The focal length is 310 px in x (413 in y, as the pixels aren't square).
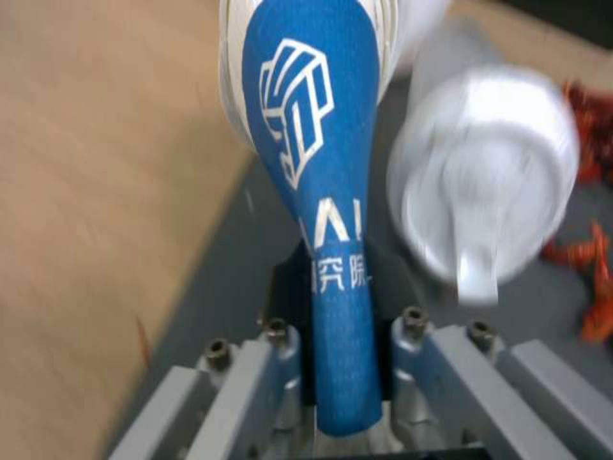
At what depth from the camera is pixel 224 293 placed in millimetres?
157

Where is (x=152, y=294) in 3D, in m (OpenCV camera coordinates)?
(-0.075, 0.022, 0.150)

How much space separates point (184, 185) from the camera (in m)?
0.18

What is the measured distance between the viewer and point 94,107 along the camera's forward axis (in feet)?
0.64

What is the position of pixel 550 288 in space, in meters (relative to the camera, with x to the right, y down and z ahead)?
(0.161, 0.027, 0.202)

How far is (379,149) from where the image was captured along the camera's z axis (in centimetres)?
23.0

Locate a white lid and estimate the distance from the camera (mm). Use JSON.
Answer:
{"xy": [482, 184], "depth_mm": 141}

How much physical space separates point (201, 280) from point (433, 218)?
123 millimetres

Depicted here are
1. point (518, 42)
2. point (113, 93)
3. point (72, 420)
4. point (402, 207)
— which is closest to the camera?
point (72, 420)

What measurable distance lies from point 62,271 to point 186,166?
0.07 m

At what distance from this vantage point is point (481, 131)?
0.430 feet

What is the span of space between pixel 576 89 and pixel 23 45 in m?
0.46

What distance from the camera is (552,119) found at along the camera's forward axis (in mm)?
127

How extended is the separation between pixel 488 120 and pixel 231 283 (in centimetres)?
13.1

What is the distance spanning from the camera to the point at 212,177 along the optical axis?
0.618 feet

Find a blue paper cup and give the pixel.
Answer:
(313,160)

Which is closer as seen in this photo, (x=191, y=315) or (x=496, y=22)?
(x=191, y=315)

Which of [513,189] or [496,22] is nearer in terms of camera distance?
[513,189]

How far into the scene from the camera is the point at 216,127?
20.7 cm
